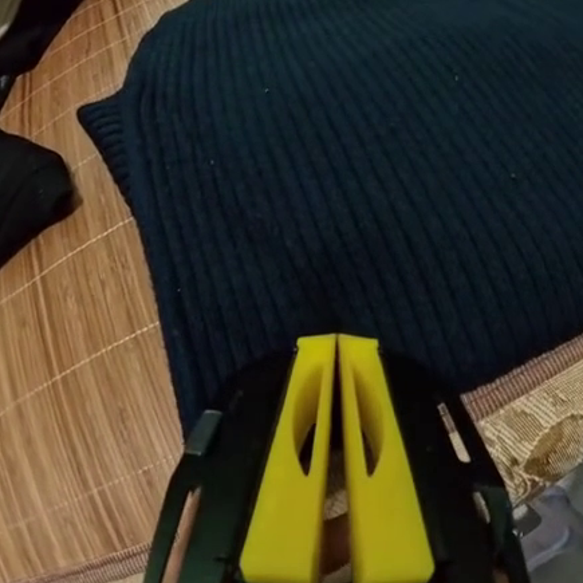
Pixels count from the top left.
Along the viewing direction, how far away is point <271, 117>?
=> 222 mm
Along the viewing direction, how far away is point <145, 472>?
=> 200 mm
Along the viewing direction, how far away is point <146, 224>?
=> 214 mm
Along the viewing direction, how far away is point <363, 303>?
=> 184 mm
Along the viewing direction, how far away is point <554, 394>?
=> 181 mm
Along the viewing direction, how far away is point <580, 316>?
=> 168 mm
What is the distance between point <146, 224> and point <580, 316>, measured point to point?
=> 250 mm
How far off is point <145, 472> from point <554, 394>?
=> 248 mm
